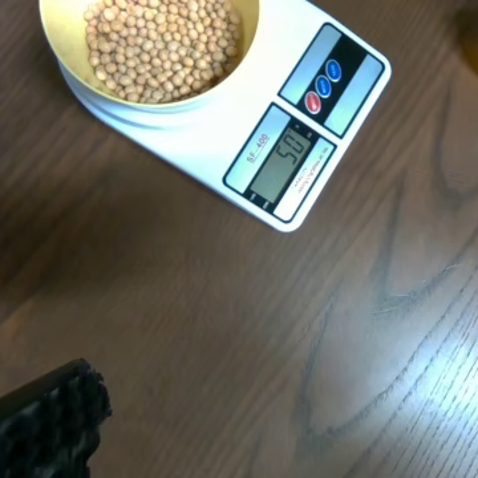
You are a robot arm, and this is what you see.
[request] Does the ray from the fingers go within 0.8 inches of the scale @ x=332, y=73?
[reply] No.
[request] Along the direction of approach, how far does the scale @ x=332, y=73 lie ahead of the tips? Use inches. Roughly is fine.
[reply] 10 inches.
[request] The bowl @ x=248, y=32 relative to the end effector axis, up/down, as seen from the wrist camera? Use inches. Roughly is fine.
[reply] Up: 3 inches.
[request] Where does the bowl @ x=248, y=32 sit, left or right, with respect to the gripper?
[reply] Left.
